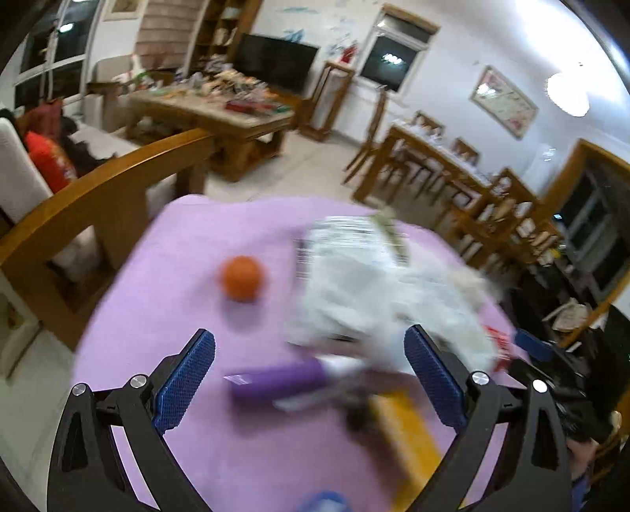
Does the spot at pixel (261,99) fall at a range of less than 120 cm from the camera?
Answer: No.
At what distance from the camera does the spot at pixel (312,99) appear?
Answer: Approximately 273.2 cm.
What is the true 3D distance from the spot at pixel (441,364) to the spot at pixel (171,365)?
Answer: Approximately 10.3 cm.
